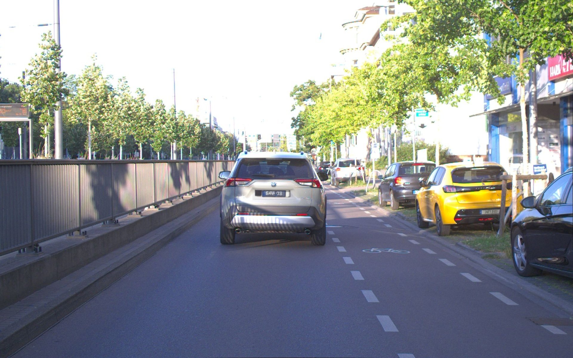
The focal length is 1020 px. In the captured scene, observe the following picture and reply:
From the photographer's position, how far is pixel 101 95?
50.6m

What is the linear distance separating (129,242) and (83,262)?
335 cm

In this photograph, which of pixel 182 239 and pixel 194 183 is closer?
pixel 182 239

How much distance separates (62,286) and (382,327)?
137 inches

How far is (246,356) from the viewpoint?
7.96 metres

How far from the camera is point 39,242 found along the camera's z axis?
35.0 feet

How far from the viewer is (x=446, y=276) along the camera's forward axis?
1373 centimetres

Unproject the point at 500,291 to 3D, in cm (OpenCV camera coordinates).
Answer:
(259, 138, 1226)

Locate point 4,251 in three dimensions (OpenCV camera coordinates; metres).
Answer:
(-2.60, 0.71, 9.51)

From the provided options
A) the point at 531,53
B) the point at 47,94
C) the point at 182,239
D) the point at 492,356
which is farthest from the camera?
the point at 47,94

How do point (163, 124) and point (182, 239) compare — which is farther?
point (163, 124)

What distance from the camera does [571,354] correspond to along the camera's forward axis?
8311mm

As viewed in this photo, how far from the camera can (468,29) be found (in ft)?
54.6

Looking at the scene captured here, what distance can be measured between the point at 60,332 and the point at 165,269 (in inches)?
199

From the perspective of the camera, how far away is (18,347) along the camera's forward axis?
778 centimetres

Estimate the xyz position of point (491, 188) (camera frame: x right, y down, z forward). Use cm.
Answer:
(405, 25, 1999)

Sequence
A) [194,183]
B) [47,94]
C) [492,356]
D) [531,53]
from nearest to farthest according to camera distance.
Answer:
[492,356] < [531,53] < [194,183] < [47,94]

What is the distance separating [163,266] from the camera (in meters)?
14.4

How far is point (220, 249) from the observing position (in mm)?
16895

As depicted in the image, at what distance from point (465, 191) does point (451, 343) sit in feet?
38.7

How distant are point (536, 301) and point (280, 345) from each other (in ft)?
14.0

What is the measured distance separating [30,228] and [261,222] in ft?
21.8

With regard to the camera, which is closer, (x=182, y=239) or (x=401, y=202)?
(x=182, y=239)
